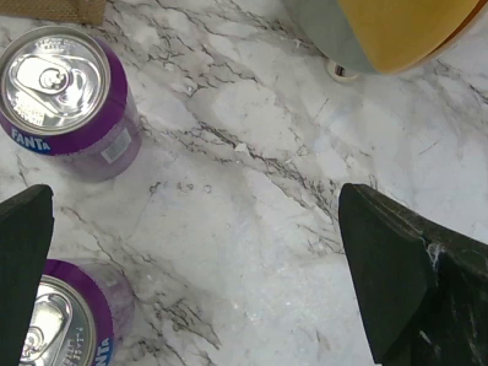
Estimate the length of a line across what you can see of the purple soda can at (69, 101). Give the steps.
Actual size ~ 6.0 cm
Edge pixels: (42, 154), (102, 41)
Apparent size = sqrt((102 - 42)**2 + (154 - 41)**2) = 128 px
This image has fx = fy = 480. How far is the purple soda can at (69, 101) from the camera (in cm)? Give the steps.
Distance from the camera = focal length * actual size / apparent size = 480 * 6.0 / 128 = 22.5 cm
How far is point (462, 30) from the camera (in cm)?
20.3
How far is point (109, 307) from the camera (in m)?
0.214
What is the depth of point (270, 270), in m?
0.320
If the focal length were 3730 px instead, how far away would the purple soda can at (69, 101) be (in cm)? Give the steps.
Distance from the camera = focal length * actual size / apparent size = 3730 * 6.0 / 128 = 174.8 cm
